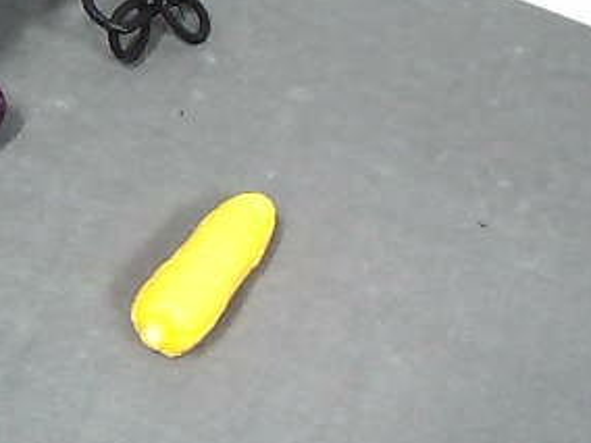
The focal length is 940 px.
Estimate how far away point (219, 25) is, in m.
0.704
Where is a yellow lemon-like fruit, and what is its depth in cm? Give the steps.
Pixel: (186, 294)
Opposite edges: (179, 245), (233, 294)
Apparent span = sqrt((233 - 179)^2 + (294 - 245)^2) = 73 px
Physical span: about 4.1 cm
Distance from the camera = focal length * physical span / apparent span = 940 * 4.1 / 73 = 52.8 cm
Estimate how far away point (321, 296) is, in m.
0.584
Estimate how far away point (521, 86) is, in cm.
75.4
